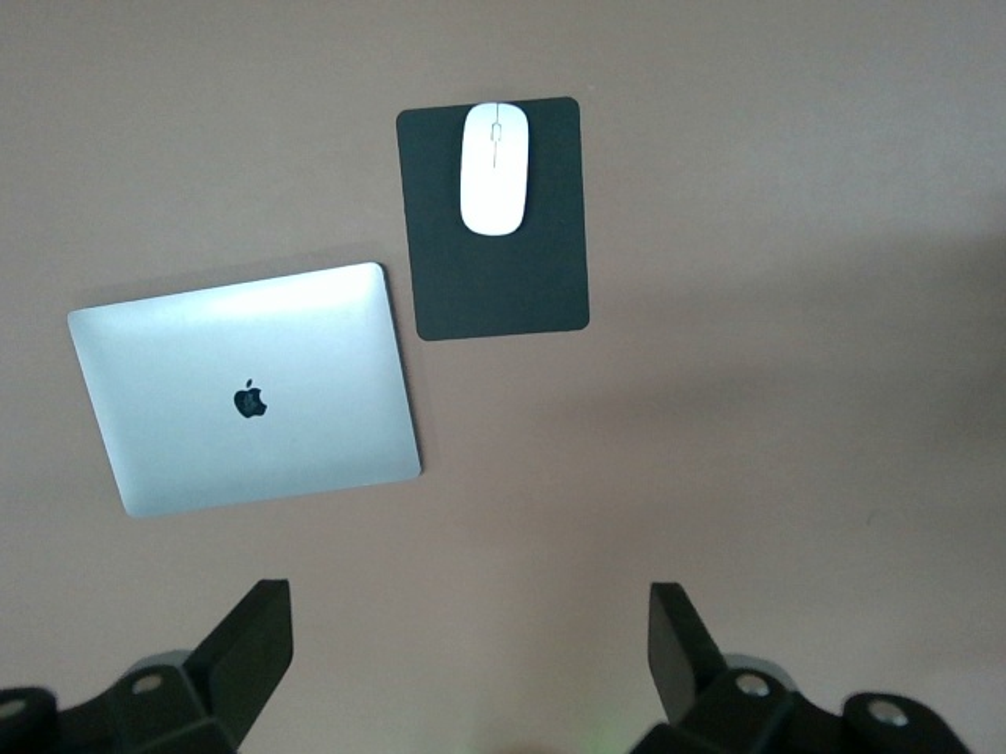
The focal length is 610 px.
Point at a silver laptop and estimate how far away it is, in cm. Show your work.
Pixel: (249, 391)
Endpoints: (98, 418), (401, 369)
Apparent size = √((401 - 98)² + (418 - 369)²) = 307 px
Physical size ≈ 30.3 cm
Distance from the camera = focal length · physical size / apparent size = 610 · 30.3 / 307 = 60.2 cm
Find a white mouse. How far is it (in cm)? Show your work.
Pixel: (494, 145)
Endpoints: (494, 102), (494, 234)
Apparent size = 234 - 102 = 132 px
Physical size ≈ 11.0 cm
Distance from the camera = focal length · physical size / apparent size = 610 · 11.0 / 132 = 50.8 cm
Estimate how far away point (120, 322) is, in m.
0.573
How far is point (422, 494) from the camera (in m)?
0.616
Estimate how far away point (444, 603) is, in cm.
63.9
